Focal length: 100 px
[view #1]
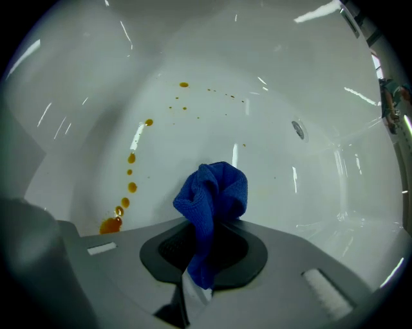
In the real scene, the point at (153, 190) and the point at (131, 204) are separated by thirty-five millimetres, point to point.
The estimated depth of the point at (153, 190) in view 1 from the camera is one hundred eleven millimetres.
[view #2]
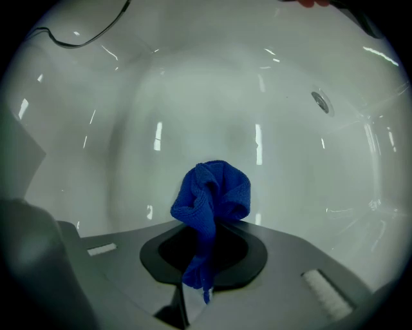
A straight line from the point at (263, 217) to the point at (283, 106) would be one hundred eighty-seven millimetres long.
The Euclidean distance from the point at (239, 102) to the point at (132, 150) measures one hundred eighty-five millimetres.
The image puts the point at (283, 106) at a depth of one hundred twenty-eight millimetres.
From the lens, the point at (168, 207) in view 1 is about one hundred eleven millimetres away.
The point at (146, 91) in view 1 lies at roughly one hundred thirty-seven millimetres from the camera.
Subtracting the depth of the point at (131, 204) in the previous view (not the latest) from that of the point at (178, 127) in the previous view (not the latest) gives thirty-six millimetres.
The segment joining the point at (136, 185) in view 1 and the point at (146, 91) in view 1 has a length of one hundred sixty-five millimetres.
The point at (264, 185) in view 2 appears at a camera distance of one hundred seventeen millimetres.
